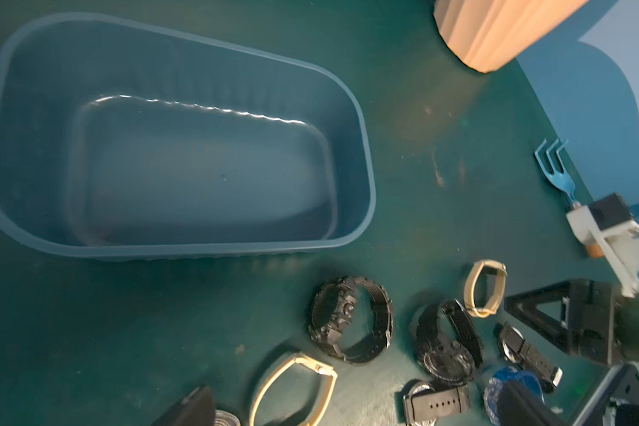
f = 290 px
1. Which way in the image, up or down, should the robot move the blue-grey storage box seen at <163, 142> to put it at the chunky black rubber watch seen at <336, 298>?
down
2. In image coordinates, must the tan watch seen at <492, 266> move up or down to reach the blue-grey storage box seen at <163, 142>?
up
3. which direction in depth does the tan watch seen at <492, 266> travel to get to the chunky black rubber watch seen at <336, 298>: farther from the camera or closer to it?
closer
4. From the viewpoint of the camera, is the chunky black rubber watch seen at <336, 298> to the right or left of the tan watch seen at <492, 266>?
left
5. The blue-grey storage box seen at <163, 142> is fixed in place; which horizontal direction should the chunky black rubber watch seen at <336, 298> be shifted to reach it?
left
